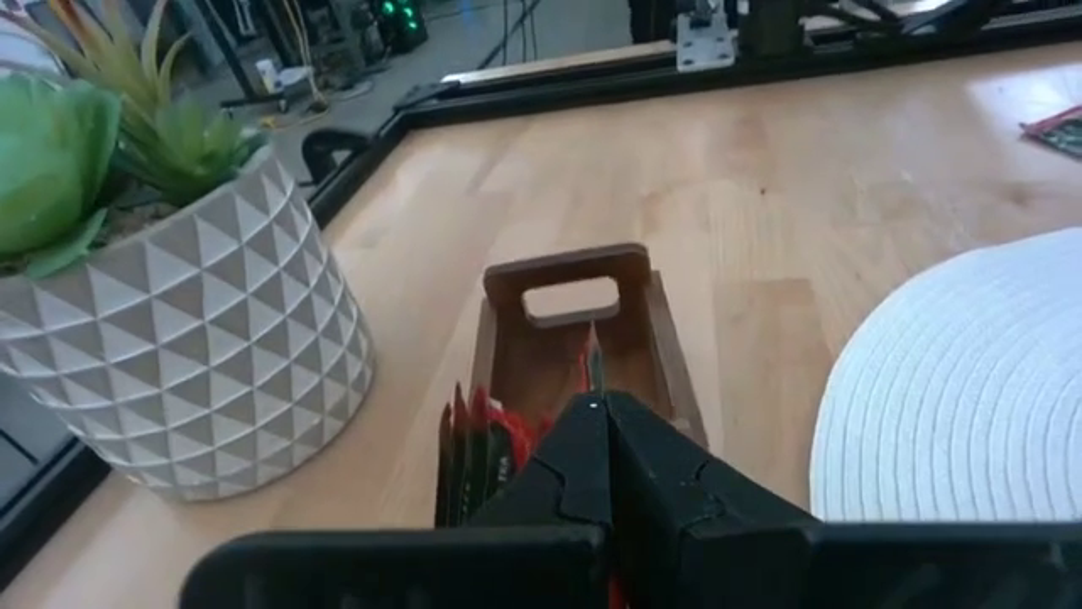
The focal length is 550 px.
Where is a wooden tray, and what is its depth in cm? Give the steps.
Pixel: (528, 352)
Edges: (480, 321), (678, 346)
Size in pixels = sqrt((678 - 480)^2 + (346 - 321)^2) = 200 px
True size: about 8.0 cm
Distance from the camera = focal length * true size / size in pixels = 550 * 8.0 / 200 = 22.0 cm
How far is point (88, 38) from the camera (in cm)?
20.7
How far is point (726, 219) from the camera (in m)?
0.336
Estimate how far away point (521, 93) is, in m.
0.545
